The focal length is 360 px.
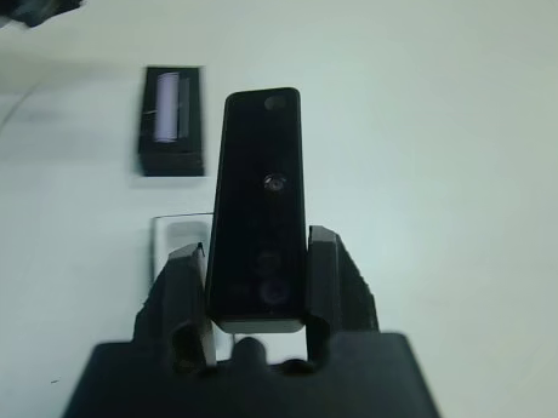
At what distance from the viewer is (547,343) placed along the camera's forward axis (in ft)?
0.81

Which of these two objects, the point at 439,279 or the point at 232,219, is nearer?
the point at 232,219

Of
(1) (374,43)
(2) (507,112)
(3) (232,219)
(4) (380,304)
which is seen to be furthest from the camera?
(1) (374,43)

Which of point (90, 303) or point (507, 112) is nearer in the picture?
point (90, 303)

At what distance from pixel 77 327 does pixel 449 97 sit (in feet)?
1.33

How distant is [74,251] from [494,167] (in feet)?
1.18

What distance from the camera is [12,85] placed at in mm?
342

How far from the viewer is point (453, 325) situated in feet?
0.81

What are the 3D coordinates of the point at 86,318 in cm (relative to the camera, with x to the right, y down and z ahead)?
(-12.4, 7.0, 21.9)

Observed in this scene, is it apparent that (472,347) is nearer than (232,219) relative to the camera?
No

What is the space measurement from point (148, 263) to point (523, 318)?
26.9 cm

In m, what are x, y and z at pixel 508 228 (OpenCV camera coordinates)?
(0.187, 0.017, 0.305)

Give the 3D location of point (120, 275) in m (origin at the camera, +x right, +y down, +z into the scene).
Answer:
(-0.110, 0.046, 0.240)

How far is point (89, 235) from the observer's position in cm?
25.5

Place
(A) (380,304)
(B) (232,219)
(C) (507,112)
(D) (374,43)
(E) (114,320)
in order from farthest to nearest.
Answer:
(D) (374,43), (C) (507,112), (A) (380,304), (E) (114,320), (B) (232,219)

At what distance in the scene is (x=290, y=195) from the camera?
114 millimetres

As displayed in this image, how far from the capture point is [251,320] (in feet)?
0.31

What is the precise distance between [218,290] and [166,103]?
0.26 m

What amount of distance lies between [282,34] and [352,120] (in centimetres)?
15.2

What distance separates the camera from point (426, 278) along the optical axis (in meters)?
0.27

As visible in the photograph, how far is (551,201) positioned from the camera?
1.082 ft

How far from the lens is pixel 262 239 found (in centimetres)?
10.6
